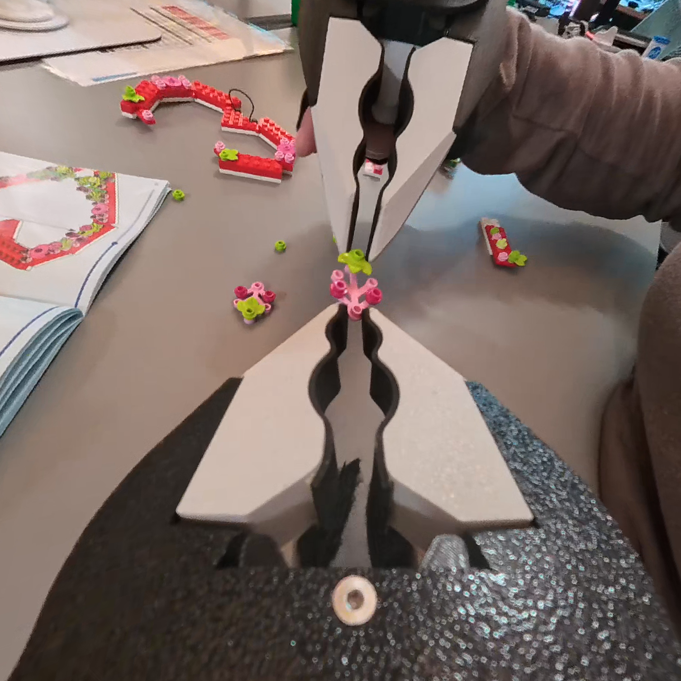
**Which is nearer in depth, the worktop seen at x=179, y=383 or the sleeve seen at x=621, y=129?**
The worktop.

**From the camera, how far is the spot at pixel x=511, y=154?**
27.4 cm.

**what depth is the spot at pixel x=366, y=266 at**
15.9 cm.

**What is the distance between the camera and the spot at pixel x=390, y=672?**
4.2 cm.

